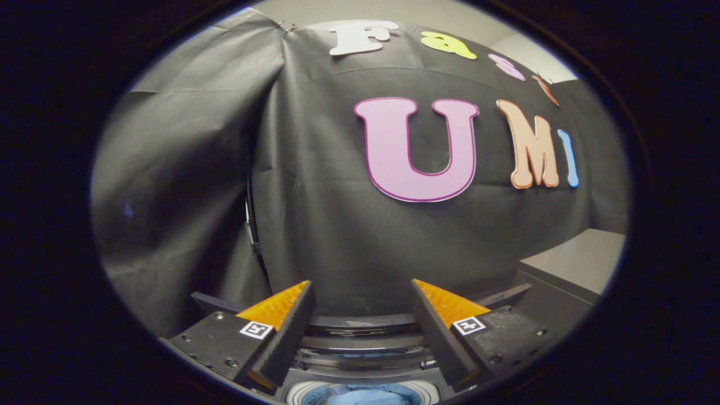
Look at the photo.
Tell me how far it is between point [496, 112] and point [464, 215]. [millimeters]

363 millimeters

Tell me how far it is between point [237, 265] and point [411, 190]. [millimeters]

440 millimeters

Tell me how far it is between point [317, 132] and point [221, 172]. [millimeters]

249 millimeters

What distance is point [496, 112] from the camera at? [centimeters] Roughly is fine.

35 centimeters

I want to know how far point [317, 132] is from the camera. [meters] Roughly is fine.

0.41 meters

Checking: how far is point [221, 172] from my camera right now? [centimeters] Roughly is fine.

28 centimeters

